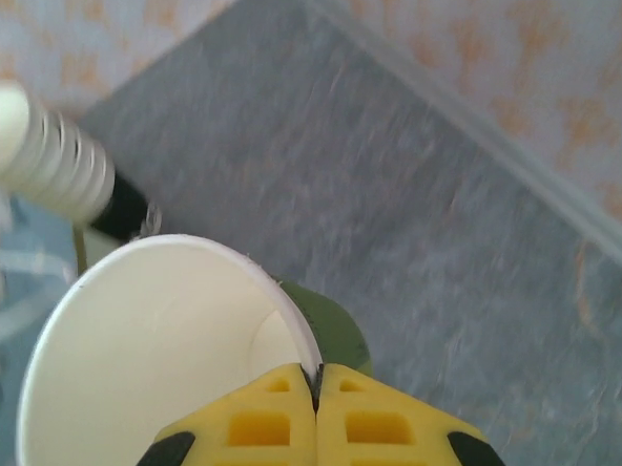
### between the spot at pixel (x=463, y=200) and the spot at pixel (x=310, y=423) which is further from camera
The spot at pixel (x=463, y=200).

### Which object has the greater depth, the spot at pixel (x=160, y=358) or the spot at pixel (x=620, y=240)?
The spot at pixel (x=620, y=240).

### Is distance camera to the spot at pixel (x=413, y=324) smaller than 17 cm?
No.

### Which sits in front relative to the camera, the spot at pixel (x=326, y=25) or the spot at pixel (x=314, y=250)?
The spot at pixel (x=314, y=250).

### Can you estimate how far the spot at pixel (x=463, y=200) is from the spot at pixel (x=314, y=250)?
Approx. 15.3 cm.

